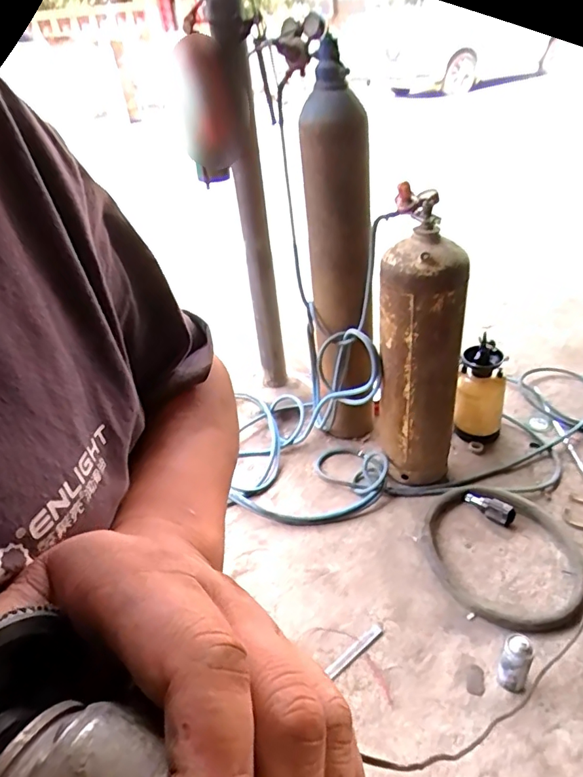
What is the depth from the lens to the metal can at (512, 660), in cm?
126.3
